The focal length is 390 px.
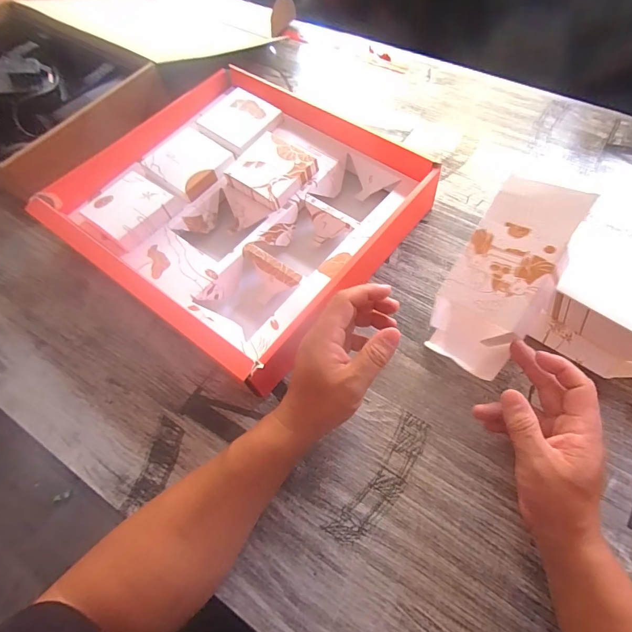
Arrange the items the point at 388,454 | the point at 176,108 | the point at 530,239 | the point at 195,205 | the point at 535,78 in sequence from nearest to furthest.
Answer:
the point at 530,239
the point at 388,454
the point at 195,205
the point at 176,108
the point at 535,78

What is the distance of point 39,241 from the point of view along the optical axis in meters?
0.583

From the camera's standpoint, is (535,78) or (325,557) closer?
(325,557)

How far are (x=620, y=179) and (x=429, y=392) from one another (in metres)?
0.405

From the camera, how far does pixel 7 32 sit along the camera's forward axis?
77.1cm

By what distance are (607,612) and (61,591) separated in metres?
0.386

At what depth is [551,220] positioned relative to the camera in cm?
32.8

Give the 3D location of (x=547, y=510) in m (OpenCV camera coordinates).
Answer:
(0.175, 0.147, 0.275)

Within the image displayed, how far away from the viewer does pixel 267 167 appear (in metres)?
0.511

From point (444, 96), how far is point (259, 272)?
1.449ft

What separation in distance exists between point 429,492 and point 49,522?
121.3 cm

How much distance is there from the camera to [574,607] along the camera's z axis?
0.263 metres

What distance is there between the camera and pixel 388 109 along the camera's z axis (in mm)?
642

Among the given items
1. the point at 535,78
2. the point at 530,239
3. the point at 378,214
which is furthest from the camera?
the point at 535,78

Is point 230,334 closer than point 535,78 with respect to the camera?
Yes

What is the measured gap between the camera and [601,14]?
0.778m

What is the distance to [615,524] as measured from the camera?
321 mm

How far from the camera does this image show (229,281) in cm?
47.7

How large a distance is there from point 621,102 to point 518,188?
77.8 cm

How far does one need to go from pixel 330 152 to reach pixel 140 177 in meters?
0.249

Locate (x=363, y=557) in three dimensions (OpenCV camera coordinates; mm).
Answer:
(44, 216, 339)

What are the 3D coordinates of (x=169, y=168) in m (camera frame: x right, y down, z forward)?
(-0.184, -0.189, 0.531)

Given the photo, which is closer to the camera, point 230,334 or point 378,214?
point 230,334
